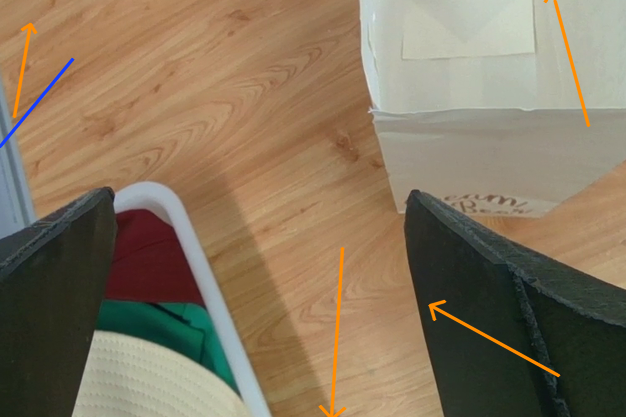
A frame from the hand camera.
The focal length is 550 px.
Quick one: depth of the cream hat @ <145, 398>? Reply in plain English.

Around 0.335 m.

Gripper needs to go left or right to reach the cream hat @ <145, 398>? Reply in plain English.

Left, I think.

